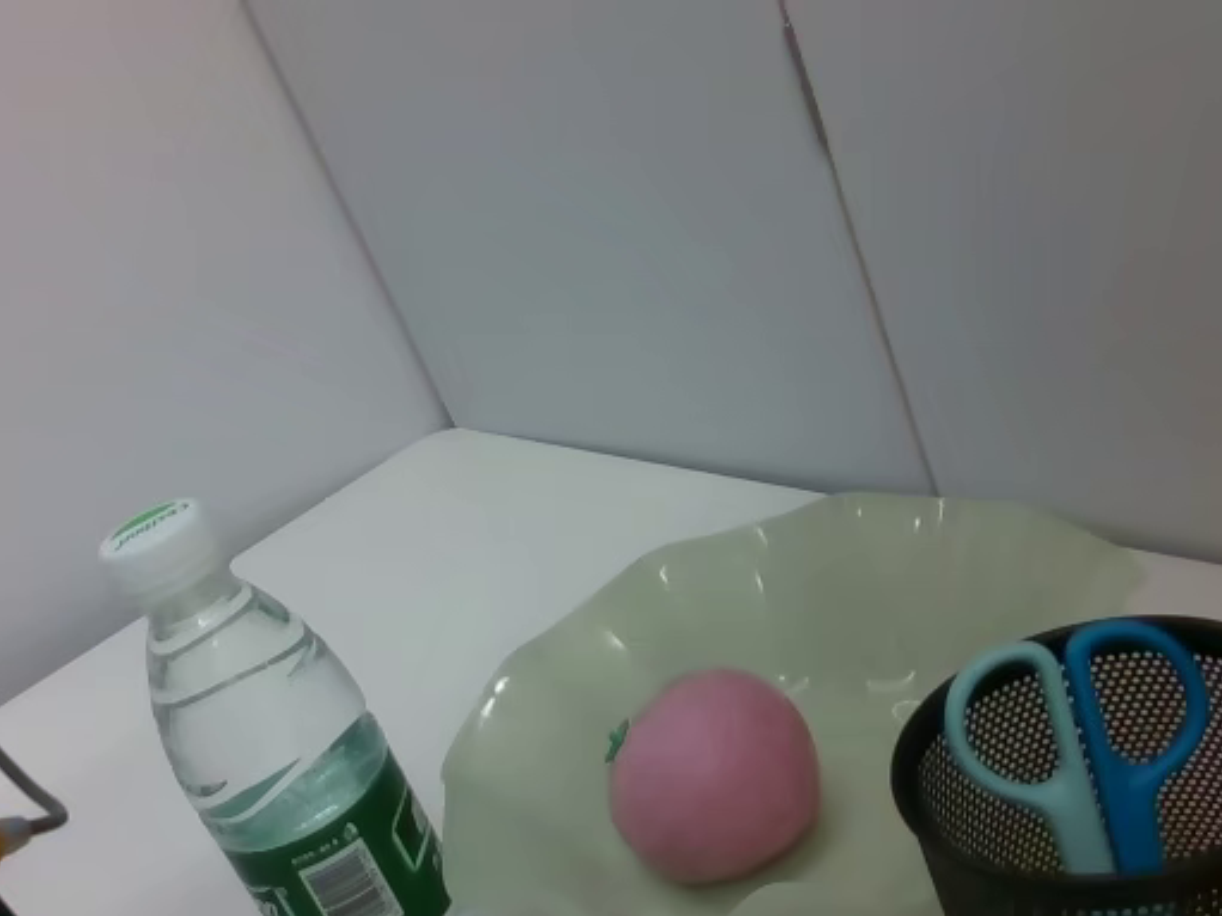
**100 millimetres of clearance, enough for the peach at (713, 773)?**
yes

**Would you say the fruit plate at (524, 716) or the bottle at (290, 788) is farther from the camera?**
the fruit plate

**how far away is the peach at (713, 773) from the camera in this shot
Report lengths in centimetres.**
42.7 centimetres

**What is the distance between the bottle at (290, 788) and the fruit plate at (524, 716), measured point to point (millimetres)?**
111 millimetres

